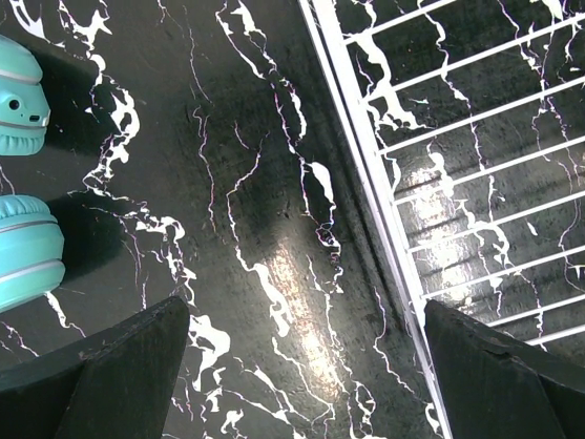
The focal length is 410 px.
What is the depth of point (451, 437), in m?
0.289
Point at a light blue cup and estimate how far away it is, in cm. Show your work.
Pixel: (12, 105)
Edge pixels: (13, 41), (13, 154)
Apparent size = 154 - 41 = 113 px
Actual size ~ 5.7 cm
Distance = focal length * actual size / apparent size = 410 * 5.7 / 113 = 20.7 cm
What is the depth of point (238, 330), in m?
0.275
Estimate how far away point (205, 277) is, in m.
0.267
